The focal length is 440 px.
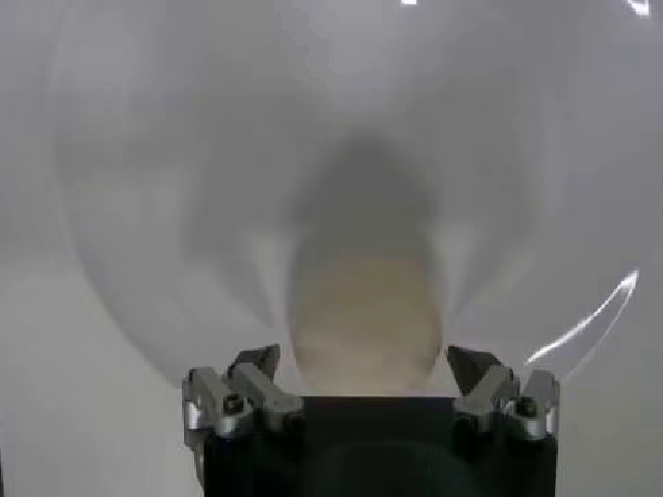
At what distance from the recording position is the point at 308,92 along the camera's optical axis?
0.239m

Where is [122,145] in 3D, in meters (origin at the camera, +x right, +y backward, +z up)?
(-0.108, -0.230, 0.053)

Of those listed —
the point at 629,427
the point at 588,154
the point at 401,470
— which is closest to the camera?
the point at 401,470

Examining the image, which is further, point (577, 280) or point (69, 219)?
point (577, 280)

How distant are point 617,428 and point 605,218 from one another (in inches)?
5.18

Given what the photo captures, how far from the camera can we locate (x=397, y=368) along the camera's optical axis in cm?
24.7

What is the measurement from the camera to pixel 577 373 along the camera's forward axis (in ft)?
0.860

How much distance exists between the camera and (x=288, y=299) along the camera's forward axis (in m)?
0.251

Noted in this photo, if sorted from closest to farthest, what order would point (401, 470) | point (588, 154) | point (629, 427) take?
point (401, 470)
point (588, 154)
point (629, 427)

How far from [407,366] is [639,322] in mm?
147

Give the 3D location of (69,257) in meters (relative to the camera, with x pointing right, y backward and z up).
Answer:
(-0.147, -0.250, -0.005)

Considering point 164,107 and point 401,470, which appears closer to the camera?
point 401,470

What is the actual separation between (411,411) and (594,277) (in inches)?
6.49

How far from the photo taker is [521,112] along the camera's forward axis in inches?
9.58

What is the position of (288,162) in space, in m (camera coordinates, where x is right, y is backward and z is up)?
(-0.024, -0.243, 0.047)

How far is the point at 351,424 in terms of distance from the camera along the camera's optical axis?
0.493 ft

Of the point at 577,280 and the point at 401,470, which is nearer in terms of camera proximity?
the point at 401,470

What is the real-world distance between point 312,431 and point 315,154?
14.8 centimetres

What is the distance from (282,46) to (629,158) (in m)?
0.203

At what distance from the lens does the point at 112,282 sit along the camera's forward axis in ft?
0.754

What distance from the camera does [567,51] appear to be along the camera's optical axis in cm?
23.7

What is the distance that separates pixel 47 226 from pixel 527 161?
0.271m

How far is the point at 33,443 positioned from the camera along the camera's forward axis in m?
0.258
